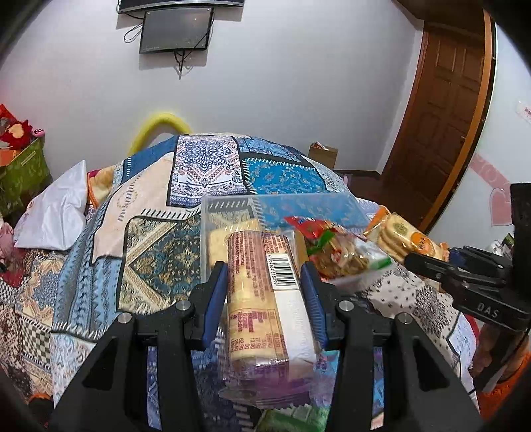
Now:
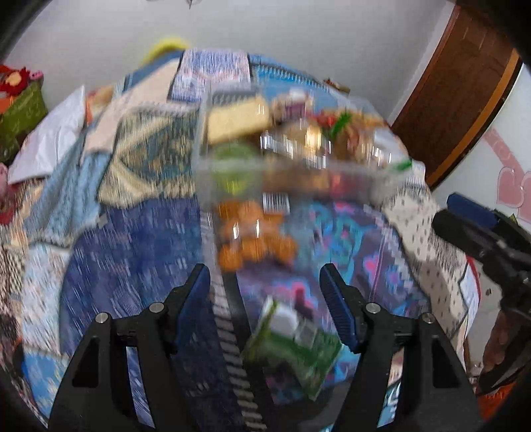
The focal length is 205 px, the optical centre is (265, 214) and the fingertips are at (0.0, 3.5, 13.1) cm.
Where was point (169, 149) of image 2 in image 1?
[175, 259]
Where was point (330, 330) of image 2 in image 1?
[321, 404]
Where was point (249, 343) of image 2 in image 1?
[260, 420]
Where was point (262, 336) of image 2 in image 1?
[269, 415]
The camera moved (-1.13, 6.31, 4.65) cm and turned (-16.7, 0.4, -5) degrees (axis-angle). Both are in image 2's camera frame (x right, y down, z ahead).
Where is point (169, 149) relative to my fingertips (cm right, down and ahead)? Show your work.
In image 1: (175, 259)
Lens distortion: too large to triangulate
Depth ≈ 25.0 cm
Right of the camera ≈ -13.3 cm
Down from the camera ≈ -9.0 cm
Offset = (right, down, depth) - fingertips = (-13.3, -9.0, 25.0) - (0.0, 3.5, 13.1) = (-13.3, -12.5, 11.9) cm
Between the fingers? no
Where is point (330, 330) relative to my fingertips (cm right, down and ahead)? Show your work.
In image 1: (321, 404)
Lens distortion: too large to triangulate
Depth ≈ 14.7 cm
Right of the camera ≈ 5.4 cm
Down from the camera ≈ 9.8 cm
Offset = (right, down, depth) - fingertips = (5.4, 9.8, 14.7) - (0.0, 3.5, 13.1) = (5.4, 6.3, 1.6) cm
Between the fingers? no
